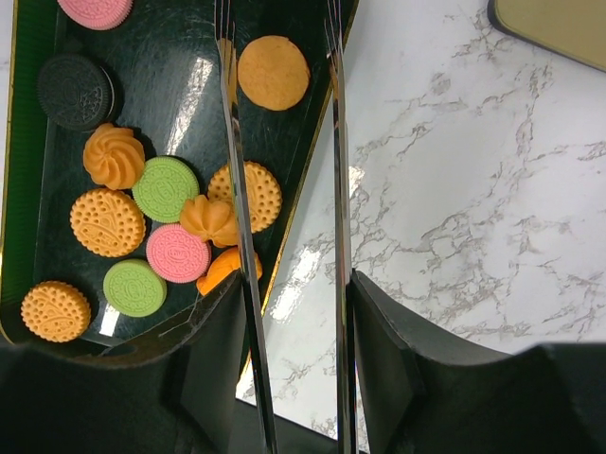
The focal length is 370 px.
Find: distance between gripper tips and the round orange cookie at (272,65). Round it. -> 14 centimeters
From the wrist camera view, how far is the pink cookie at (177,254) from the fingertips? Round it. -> 14 centimeters
